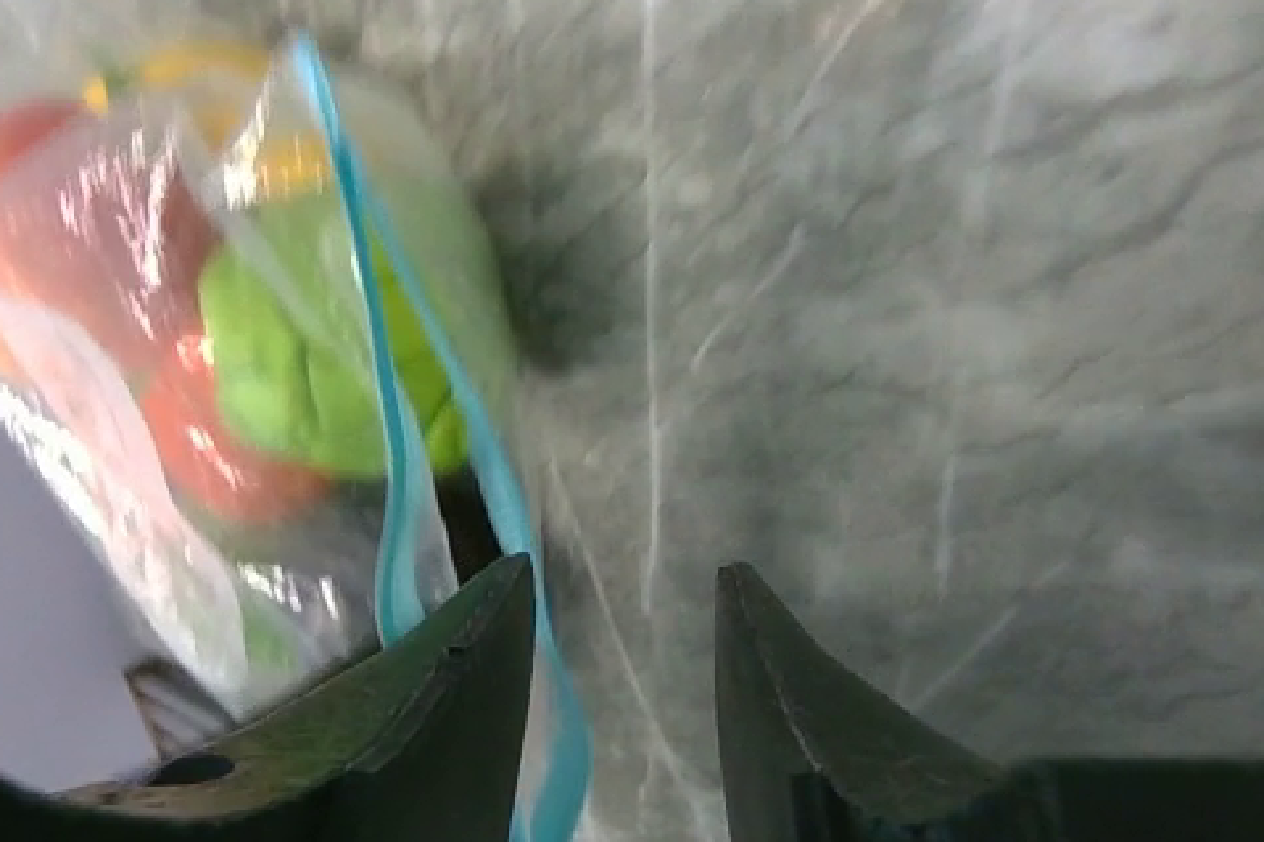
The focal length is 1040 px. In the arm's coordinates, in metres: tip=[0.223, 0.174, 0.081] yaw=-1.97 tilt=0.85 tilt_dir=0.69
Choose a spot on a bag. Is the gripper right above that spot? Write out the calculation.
Bag: at (204, 262)
Spot straight below the gripper: (903, 420)
Gap right in the picture: about -0.128 m
Gap up in the picture: about 0.018 m
Picture right, in the arm's axes = (cos(yaw), sin(yaw)) = (cos(-1.97), sin(-1.97)) = (-0.389, -0.921)
Picture up, in the arm's axes = (-sin(yaw), cos(yaw)) = (0.921, -0.389)
Move = gap right * picture right + gap up * picture up = -0.128 * (-0.389, -0.921) + 0.018 * (0.921, -0.389) = (0.066, 0.111) m
Target = tip + move = (0.223, 0.174) + (0.066, 0.111) = (0.289, 0.285) m
Length of the move = sqrt(0.066^2 + 0.111^2) = 0.129 m
Lined up (within 0.02 m)? 0.129 >= 0.02, so no
